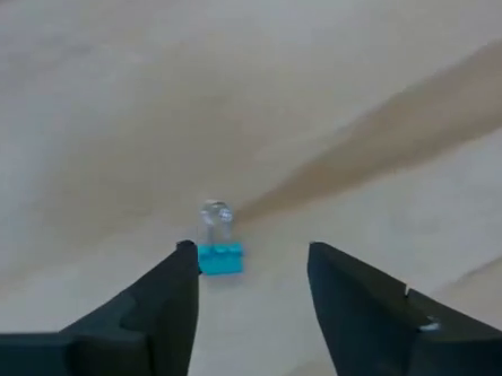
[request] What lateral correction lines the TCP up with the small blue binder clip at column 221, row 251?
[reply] Left: 0.012 m
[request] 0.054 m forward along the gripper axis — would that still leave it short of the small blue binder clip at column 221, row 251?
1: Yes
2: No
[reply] 2
